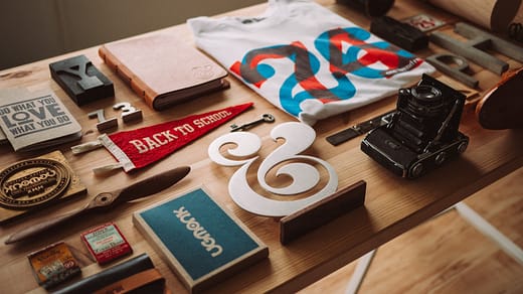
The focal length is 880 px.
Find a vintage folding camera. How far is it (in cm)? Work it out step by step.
Position in the image: (419, 130)
Endpoints: (383, 165), (459, 92)
Apparent size = √((459 − 383)² + (165 − 92)²) = 105 px
Real size ≈ 14.7 cm
Depth = focal length × real size / apparent size = 880 × 14.7 / 105 = 123.2 cm
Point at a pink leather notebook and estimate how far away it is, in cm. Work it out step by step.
Position in the image: (163, 68)
Endpoints: (99, 52), (227, 85)
Apparent size = √((227 − 99)² + (85 − 52)²) = 132 px
Real size ≈ 21.4 cm
Depth = focal length × real size / apparent size = 880 × 21.4 / 132 = 142.7 cm
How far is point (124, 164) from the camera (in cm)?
123.6
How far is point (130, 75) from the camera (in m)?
1.392
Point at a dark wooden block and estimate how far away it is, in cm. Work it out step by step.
Position in the image: (322, 211)
Endpoints: (280, 235), (366, 186)
Apparent size = √((366 − 280)² + (235 − 186)²) = 99 px
Real size ≈ 12.8 cm
Depth = focal length × real size / apparent size = 880 × 12.8 / 99 = 113.8 cm
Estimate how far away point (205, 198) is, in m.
1.162
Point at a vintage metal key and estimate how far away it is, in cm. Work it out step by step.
Position in the image: (251, 124)
Endpoints: (230, 130), (274, 117)
Apparent size = √((274 − 230)² + (130 − 117)²) = 46 px
Real size ≈ 6.9 cm
Depth = focal length × real size / apparent size = 880 × 6.9 / 46 = 132.0 cm
